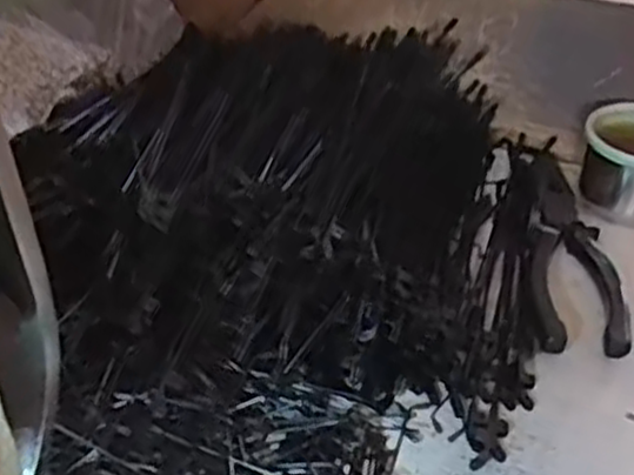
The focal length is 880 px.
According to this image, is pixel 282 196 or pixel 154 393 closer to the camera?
pixel 154 393

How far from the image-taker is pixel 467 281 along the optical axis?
491 mm

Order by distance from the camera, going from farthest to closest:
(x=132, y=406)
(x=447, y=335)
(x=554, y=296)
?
1. (x=554, y=296)
2. (x=447, y=335)
3. (x=132, y=406)

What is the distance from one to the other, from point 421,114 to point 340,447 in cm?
23.0

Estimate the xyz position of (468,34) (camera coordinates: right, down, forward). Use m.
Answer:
(0.102, -0.136, 0.599)

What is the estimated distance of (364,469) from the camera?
0.390 metres

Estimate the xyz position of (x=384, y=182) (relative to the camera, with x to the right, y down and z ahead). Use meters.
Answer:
(0.038, -0.031, 0.504)

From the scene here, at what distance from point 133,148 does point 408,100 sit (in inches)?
6.60

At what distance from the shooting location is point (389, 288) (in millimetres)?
436

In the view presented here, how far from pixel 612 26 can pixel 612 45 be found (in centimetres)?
1.2

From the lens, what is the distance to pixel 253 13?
65.0cm

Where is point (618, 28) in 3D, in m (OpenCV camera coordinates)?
(0.189, -0.131, 0.563)

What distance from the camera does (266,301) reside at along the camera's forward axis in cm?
42.8

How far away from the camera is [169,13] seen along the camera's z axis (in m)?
0.623

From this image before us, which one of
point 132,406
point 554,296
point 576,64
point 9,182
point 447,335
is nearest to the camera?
point 9,182

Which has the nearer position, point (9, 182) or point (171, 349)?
point (9, 182)

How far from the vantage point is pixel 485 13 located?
583 millimetres

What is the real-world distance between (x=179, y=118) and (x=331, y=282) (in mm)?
139

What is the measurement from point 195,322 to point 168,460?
7.5 centimetres

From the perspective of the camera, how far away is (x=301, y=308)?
43.1 centimetres

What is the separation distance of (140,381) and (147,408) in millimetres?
14

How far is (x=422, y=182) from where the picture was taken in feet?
1.748

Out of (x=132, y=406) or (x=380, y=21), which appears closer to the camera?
(x=132, y=406)
